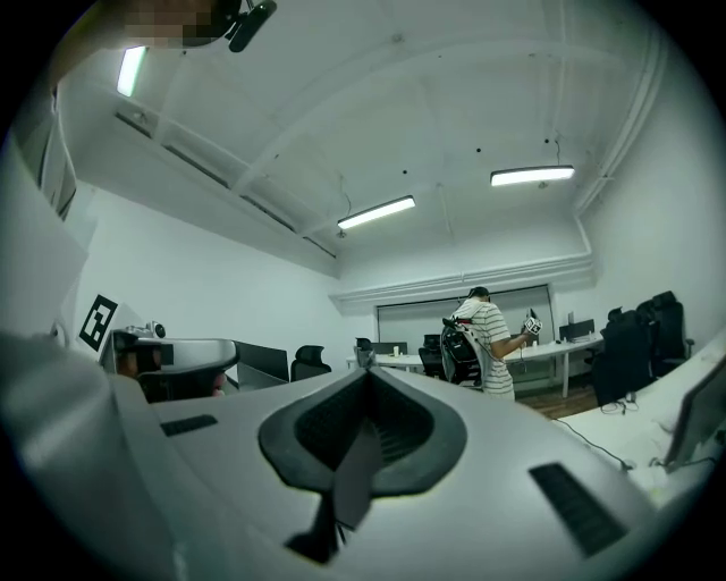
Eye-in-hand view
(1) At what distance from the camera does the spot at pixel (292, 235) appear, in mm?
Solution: Close to 3238 mm.
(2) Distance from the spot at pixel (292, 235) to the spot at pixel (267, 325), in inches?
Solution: 72.2 in
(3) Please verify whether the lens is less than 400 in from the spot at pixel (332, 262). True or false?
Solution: true
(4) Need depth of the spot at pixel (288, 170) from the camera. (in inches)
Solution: 81.8 in from the camera.
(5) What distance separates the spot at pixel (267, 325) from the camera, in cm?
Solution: Roughly 244.4 cm from the viewpoint.
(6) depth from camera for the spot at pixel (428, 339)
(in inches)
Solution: Its depth is about 82.3 in.
